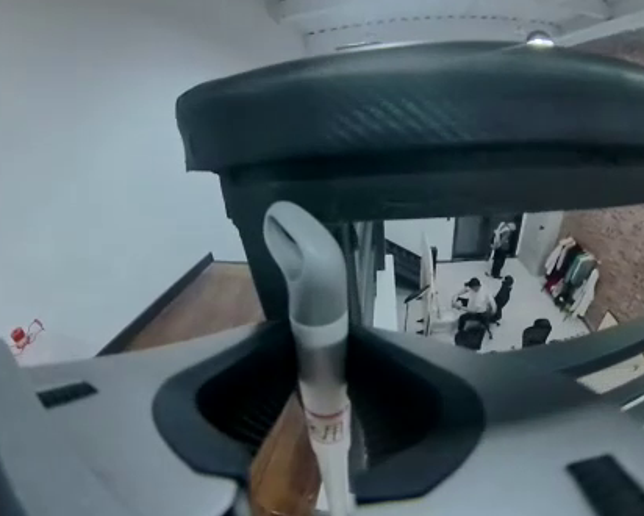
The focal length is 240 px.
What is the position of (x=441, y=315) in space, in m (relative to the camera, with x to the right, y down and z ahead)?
(2.407, 1.238, 4.593)

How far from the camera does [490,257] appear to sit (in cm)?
597.2

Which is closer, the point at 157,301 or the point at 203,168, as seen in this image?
the point at 203,168

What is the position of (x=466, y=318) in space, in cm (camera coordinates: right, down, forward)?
(268.4, 123.1, 410.8)

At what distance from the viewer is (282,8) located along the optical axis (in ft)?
7.473

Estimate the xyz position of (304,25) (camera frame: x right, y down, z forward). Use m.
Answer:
(-0.390, -4.497, 3.216)

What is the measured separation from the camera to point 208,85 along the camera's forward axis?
8.4cm

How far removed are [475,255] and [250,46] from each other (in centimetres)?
729.5

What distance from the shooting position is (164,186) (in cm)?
147.9

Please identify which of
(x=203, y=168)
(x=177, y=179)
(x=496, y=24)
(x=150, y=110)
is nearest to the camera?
(x=203, y=168)

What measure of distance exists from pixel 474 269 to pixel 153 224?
6948 millimetres

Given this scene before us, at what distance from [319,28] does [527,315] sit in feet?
25.338

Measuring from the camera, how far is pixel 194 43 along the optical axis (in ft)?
4.418

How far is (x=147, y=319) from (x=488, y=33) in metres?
7.098

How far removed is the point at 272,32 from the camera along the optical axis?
2.487 m

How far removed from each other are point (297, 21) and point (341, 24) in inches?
37.78

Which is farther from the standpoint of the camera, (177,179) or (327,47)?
(327,47)

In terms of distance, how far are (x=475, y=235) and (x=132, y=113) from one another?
734.8cm

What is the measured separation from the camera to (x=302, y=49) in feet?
11.959

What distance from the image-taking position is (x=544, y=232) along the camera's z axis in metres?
4.590

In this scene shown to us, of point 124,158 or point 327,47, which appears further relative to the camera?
point 327,47

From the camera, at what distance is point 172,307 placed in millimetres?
1524

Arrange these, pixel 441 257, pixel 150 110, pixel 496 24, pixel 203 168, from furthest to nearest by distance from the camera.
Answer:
pixel 441 257, pixel 496 24, pixel 150 110, pixel 203 168
